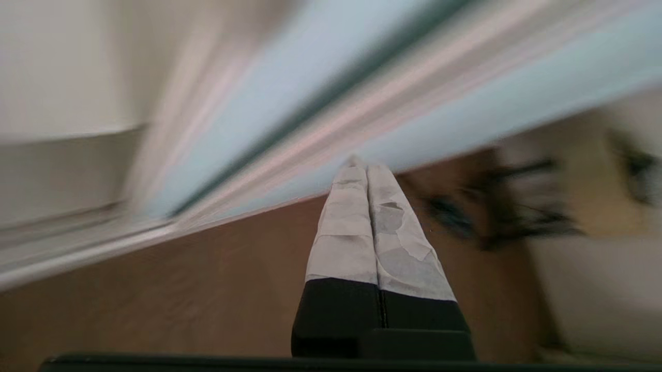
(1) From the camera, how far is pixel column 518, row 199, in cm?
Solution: It's about 199 cm away.
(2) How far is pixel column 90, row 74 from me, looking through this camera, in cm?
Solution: The camera is 31 cm from pixel column 90, row 74.
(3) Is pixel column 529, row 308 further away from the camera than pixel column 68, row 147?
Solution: yes
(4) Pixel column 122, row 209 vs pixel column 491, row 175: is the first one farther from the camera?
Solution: no
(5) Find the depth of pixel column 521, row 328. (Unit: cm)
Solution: 170 cm from the camera.
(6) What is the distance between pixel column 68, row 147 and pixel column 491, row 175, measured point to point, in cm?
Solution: Best guess: 180 cm.
